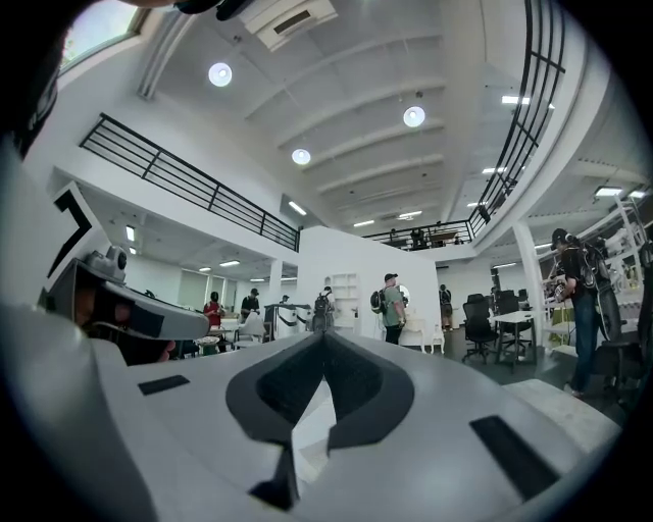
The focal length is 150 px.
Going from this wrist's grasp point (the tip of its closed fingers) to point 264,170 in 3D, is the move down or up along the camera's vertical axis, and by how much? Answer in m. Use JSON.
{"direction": "up", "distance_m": 2.705}

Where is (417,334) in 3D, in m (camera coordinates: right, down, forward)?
(1.973, 1.652, 2.867)

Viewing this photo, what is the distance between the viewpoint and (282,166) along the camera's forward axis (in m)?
4.66

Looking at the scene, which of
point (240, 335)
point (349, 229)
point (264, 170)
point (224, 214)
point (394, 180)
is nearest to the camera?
point (240, 335)

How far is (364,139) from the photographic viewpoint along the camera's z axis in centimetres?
410.3

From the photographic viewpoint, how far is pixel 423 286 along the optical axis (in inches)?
120.92

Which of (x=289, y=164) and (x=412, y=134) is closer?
(x=412, y=134)

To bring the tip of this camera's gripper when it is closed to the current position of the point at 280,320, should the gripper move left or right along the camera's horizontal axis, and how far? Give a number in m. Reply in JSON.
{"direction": "left", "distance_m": 0.986}

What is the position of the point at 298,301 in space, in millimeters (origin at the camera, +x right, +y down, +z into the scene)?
(-819, 1242, 4376)

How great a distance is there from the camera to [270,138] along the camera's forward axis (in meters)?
4.01

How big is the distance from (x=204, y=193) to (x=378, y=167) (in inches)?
218.94

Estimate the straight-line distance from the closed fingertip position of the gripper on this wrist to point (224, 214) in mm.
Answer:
4004

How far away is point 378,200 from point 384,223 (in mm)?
1797

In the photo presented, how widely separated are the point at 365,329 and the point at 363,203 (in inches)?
221.84

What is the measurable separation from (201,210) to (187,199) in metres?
0.40

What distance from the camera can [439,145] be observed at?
151.20 inches

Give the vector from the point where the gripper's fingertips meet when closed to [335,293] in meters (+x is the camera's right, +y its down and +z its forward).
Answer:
(0.228, 0.834, 3.811)

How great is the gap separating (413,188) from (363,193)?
7.144 feet

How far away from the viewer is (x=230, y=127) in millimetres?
2986

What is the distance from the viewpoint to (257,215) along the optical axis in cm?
389.1

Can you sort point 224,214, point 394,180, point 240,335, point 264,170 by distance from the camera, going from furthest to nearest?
point 394,180
point 264,170
point 224,214
point 240,335

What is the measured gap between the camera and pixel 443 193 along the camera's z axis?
522.9cm

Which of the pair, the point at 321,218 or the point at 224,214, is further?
the point at 321,218

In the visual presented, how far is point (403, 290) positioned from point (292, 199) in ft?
15.07

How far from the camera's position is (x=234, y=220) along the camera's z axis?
3384 mm

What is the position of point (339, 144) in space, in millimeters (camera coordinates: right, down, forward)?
(415, -3749, 4375)
